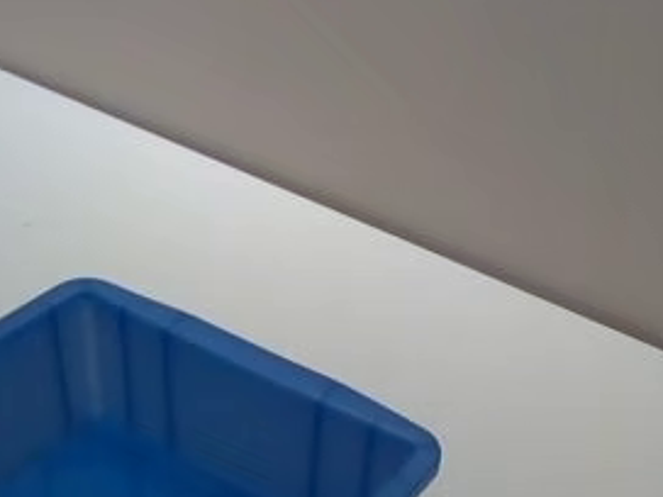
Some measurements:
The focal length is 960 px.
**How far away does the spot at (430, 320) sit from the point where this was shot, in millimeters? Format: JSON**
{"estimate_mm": 533}

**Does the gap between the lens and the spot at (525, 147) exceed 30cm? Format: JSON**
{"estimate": true}

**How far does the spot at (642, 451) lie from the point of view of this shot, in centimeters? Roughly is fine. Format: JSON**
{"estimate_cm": 45}

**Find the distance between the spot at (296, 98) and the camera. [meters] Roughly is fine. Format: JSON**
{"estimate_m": 0.62}

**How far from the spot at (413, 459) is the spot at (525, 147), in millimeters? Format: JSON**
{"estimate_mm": 253}

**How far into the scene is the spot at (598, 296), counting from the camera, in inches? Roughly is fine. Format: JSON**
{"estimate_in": 21}

